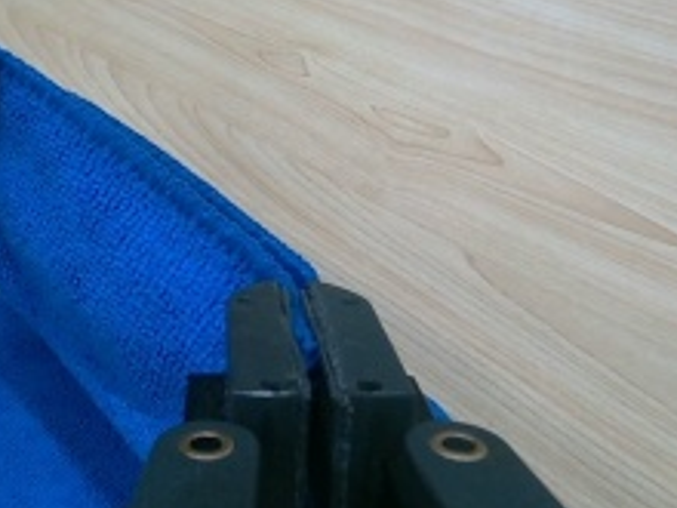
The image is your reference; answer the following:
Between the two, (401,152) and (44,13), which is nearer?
(401,152)

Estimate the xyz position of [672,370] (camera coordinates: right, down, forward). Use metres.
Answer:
(0.098, 0.035, 0.213)

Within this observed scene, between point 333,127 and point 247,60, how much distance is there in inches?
2.68

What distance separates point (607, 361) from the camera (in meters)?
0.214

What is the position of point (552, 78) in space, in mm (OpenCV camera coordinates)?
(91, -76, 314)

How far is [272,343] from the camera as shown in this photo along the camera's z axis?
84 millimetres

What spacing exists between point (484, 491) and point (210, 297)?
0.214 feet

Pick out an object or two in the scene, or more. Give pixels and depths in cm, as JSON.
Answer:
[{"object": "cloth", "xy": [90, 260], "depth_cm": 13.8}]

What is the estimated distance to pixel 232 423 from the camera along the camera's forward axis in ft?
0.242

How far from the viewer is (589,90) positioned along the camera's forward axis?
308 mm

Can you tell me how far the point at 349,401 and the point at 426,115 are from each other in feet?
0.775

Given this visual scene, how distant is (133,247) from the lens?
0.129m

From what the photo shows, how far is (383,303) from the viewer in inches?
8.94

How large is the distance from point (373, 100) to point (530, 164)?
2.88 inches

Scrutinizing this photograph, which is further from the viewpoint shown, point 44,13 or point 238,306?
point 44,13

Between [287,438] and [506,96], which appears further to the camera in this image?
[506,96]

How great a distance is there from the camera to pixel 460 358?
0.213m

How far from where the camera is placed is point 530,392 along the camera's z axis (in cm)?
20.6
